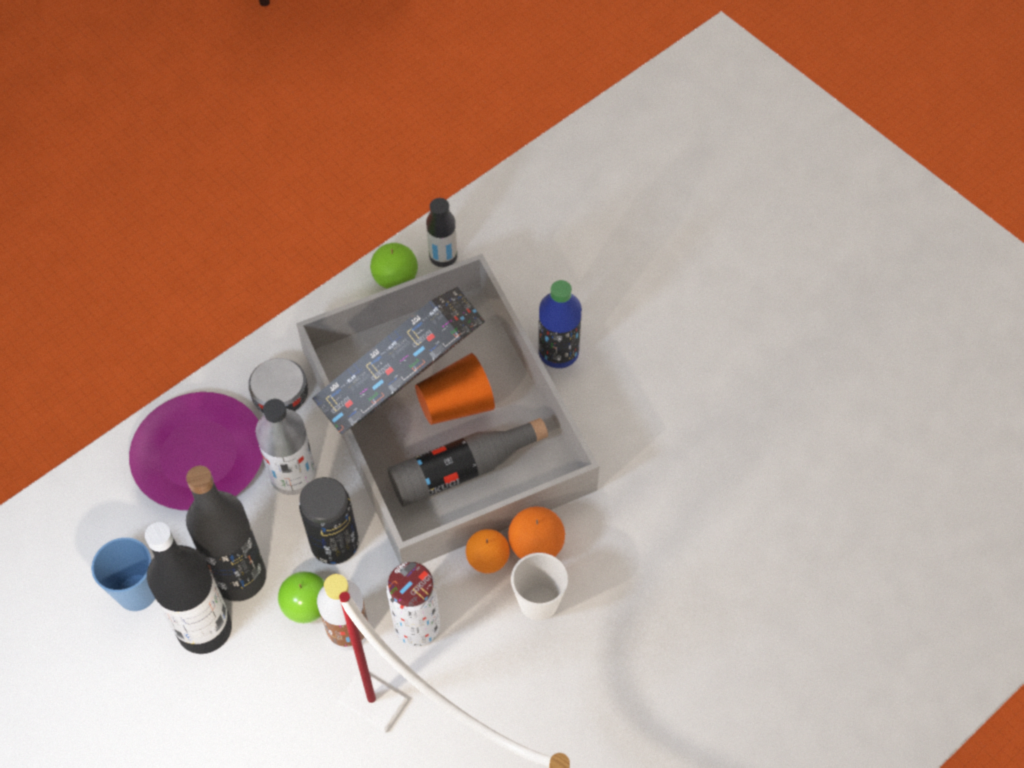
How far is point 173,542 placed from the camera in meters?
1.784

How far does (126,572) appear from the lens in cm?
204.6

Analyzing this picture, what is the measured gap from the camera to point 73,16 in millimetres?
3861

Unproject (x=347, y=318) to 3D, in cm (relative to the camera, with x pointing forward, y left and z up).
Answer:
(221.9, 24.6, 9.8)

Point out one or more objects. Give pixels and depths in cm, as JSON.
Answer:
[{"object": "bottle", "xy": [186, 593], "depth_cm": 184.1}]

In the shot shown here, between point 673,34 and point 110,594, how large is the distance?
2.387 metres

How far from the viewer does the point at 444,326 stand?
6.529 feet

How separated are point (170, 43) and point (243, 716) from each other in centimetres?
232.9

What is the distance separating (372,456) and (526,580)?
11.95 inches

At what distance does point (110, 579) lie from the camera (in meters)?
2.020

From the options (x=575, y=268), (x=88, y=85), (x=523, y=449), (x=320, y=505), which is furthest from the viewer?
(x=88, y=85)

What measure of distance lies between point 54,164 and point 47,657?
190.6 centimetres

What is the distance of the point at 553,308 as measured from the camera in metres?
2.120

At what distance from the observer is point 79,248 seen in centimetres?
347.9

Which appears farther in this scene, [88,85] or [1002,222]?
[88,85]

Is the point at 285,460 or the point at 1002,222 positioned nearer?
the point at 285,460

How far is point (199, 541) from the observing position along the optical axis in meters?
1.884

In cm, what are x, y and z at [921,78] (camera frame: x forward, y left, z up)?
(373.4, -103.0, 76.8)
